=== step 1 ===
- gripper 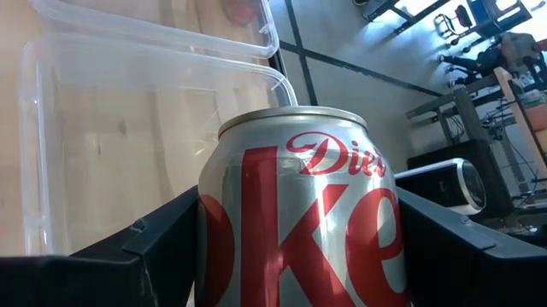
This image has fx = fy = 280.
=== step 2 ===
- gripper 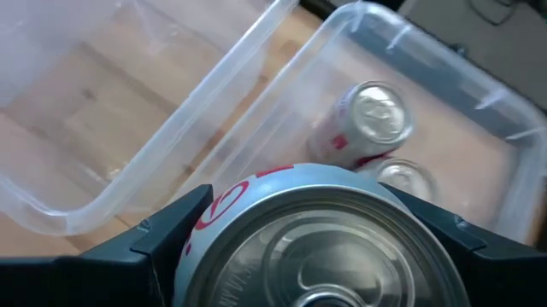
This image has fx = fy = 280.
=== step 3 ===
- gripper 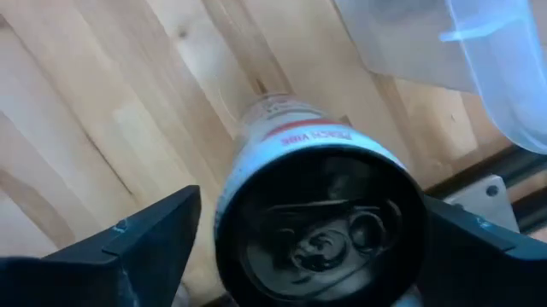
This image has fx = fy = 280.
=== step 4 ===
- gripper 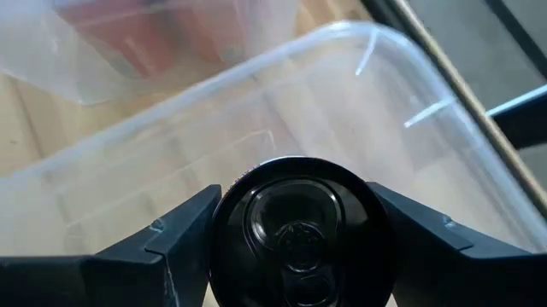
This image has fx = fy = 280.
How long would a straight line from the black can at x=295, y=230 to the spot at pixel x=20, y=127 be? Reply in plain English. About 0.32 meters, straight-line.
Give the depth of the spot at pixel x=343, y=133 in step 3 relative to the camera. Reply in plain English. I'd say 0.09 meters.
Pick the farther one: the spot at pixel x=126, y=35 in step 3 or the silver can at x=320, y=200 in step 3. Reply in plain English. The spot at pixel x=126, y=35 in step 3 is more distant.
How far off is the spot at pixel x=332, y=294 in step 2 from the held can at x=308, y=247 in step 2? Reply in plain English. Approximately 0.01 meters.
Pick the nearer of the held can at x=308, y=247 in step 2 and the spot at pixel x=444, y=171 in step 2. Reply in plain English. Going with the held can at x=308, y=247 in step 2.
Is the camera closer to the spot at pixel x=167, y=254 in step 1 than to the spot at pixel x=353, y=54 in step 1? Yes.
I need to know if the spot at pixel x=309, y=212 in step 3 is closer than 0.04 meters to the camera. No.
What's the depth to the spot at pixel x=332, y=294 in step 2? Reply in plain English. 0.06 meters.
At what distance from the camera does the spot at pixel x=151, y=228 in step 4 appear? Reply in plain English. It's roughly 0.07 meters from the lens.
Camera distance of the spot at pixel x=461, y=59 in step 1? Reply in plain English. I'd say 3.49 meters.
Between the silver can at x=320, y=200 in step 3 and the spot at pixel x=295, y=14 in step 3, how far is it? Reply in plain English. The distance is about 0.16 meters.
